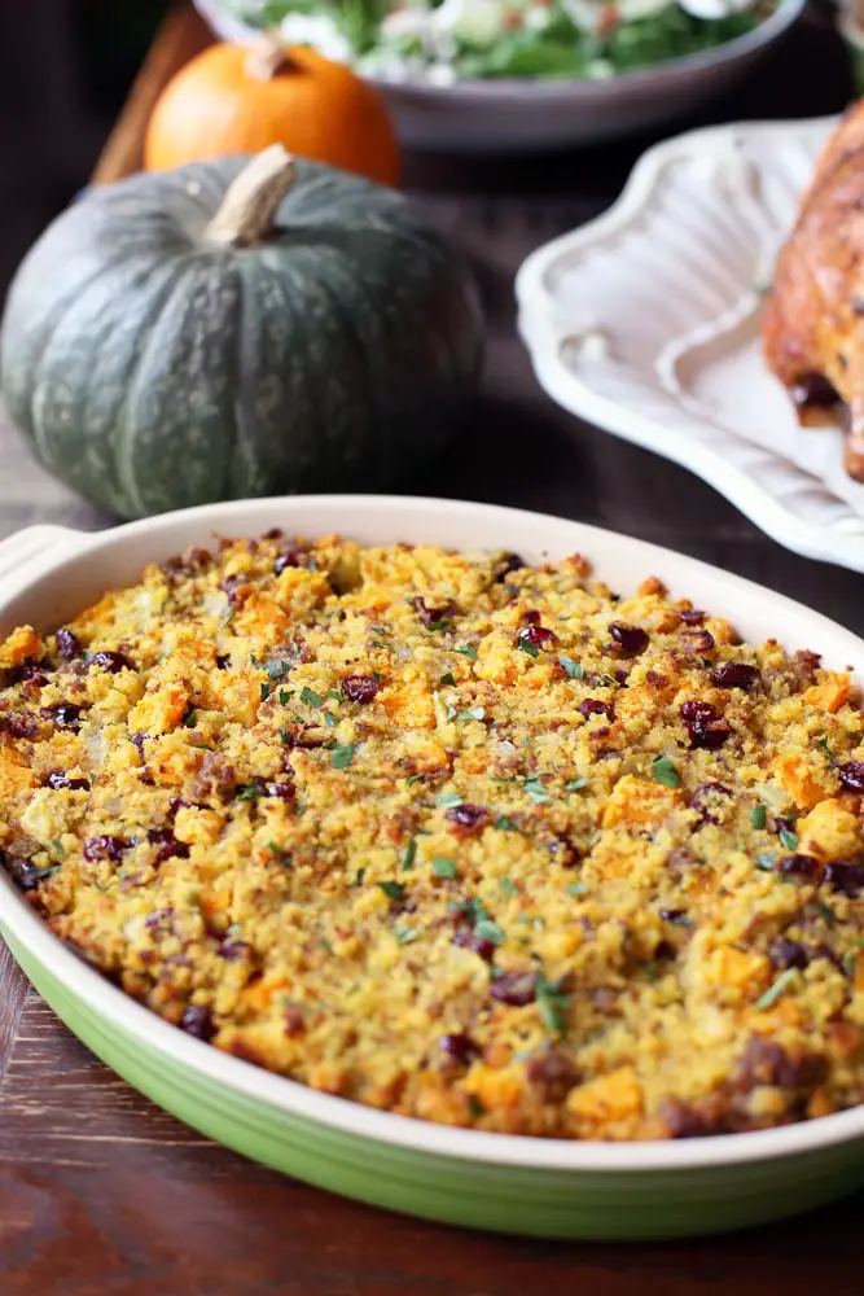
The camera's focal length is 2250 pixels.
### How far is the orange pumpkin located at (271, 110) from me, looking through this camera? Roughly is fine. Tell me briefly.
I'd estimate 984 mm.

### I'm wondering how far the orange pumpkin located at (271, 110) is from the pumpkin stem located at (253, 200). Roughly is fine. Tell me briefly.
About 152 mm, straight-line.

### Need the closer of the pumpkin stem located at (253, 200) and the spot at pixel (143, 681) to the camera. Tell me briefly.
Looks like the spot at pixel (143, 681).

### checking depth order, the spot at pixel (595, 762) or the spot at pixel (141, 468) nearer the camera? Tell me briefly.
The spot at pixel (595, 762) is in front.

